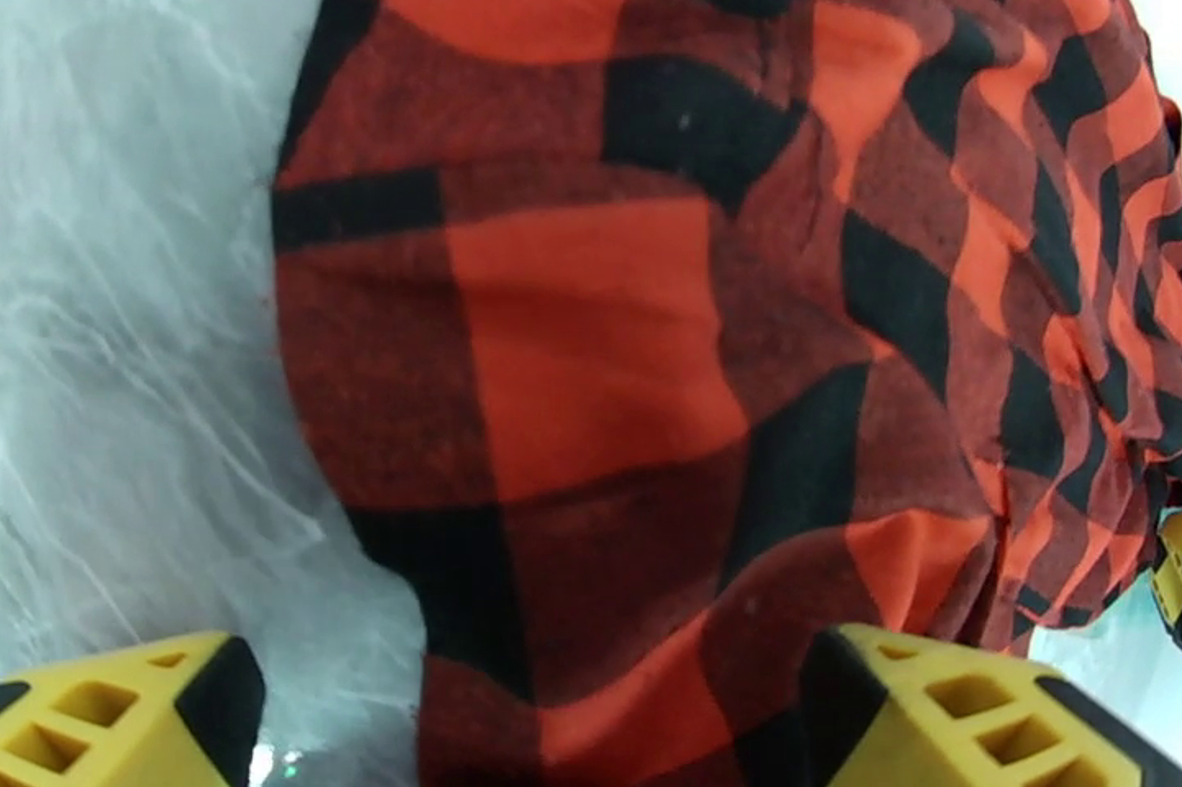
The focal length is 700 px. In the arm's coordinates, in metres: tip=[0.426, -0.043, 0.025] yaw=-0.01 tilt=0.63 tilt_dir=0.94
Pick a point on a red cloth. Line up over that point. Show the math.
Red cloth: at (740, 277)
Going straight down, the gripper lands at: (522, 646)
Gap right in the picture ≈ 0.038 m
Gap up in the picture ≈ 0.058 m
Picture right, in the arm's axes = (cos(yaw), sin(yaw)) = (cos(-0.01), sin(-0.01)) = (1.000, -0.010)
Picture up, in the arm's axes = (-sin(yaw), cos(yaw)) = (0.010, 1.000)
Move = gap right · picture right + gap up · picture up = 0.038 · (1.000, -0.010) + 0.058 · (0.010, 1.000) = (0.039, 0.058) m
New position = tip + move = (0.426, -0.043) + (0.039, 0.058) = (0.465, 0.015) m
Distance to move = √(0.039² + 0.058²) = 0.070 m
Lined up before moving (within 0.02 m)? 0.070 ≥ 0.02, so no
